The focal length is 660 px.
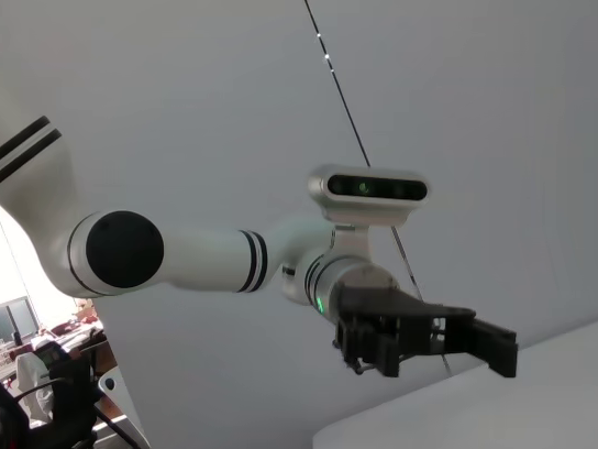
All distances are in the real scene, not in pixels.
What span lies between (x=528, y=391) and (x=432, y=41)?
0.45 meters

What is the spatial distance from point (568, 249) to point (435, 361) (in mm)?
231

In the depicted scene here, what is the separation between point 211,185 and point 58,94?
0.750ft

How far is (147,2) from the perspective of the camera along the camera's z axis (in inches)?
33.96

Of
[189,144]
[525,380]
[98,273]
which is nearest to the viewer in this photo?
[98,273]

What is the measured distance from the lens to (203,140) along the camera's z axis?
876mm

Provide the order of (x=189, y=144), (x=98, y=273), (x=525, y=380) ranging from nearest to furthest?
(x=98, y=273), (x=525, y=380), (x=189, y=144)

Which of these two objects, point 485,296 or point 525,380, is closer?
point 525,380

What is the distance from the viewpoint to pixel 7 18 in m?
0.86

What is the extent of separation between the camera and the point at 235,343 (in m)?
0.90

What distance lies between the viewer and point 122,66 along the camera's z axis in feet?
2.85

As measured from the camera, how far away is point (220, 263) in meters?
0.52

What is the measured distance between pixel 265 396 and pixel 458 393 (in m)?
0.26

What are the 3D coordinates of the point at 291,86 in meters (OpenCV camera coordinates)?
(-0.009, -0.181, 0.869)

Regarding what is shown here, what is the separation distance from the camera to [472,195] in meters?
0.88

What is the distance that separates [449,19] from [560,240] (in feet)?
1.07

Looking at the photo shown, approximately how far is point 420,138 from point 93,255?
530mm

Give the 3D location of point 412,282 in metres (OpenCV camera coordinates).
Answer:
(0.153, 0.078, 0.894)

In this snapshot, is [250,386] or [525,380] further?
[250,386]

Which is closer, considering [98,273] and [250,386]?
[98,273]

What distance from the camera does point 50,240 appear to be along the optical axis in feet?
1.59

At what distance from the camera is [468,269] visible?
2.924 ft

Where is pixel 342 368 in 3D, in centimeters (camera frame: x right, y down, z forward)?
(5.8, 19.3, 90.0)
